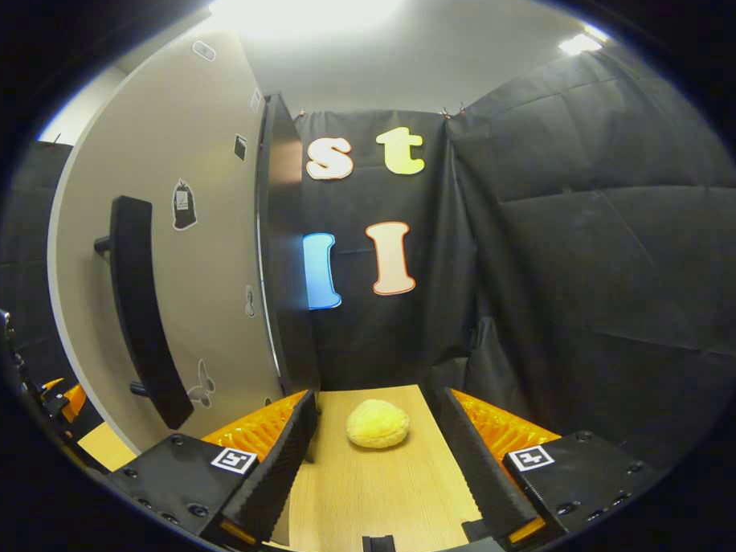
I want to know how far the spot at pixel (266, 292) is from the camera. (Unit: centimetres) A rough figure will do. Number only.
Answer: 38
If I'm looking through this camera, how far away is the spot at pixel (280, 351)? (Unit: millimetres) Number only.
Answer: 391
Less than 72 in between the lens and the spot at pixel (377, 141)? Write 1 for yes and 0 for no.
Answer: 1
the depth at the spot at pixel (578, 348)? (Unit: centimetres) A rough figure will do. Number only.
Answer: 46
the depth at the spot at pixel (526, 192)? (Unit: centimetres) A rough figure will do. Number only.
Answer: 61
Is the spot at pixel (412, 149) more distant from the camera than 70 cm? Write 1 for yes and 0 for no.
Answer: 1
